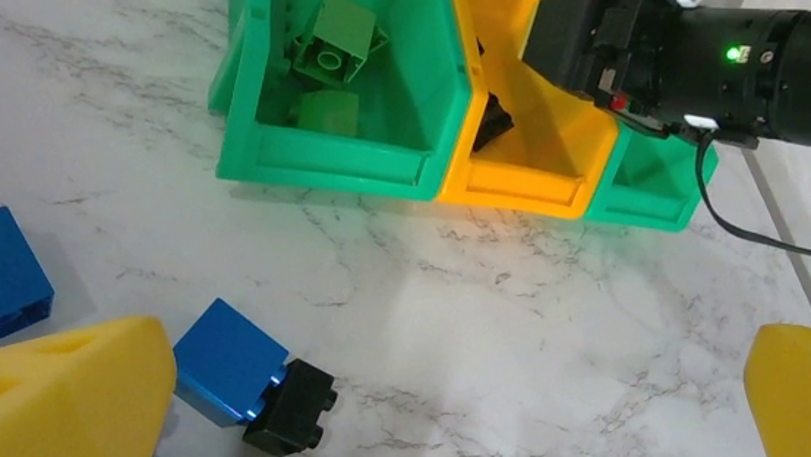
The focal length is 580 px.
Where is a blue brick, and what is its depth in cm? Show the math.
Position in the image: (229, 361)
Endpoints: (194, 408), (257, 327)
Span in pixels = sqrt((257 - 194)^2 + (408 - 327)^2) = 103 px
Real span ≈ 4.0 cm
Depth = focal length * real span / span in pixels = 580 * 4.0 / 103 = 22.5 cm
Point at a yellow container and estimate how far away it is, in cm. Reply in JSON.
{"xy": [535, 173], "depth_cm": 36.1}
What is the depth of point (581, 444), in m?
0.346
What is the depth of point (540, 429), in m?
0.334
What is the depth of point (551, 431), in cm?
33.7
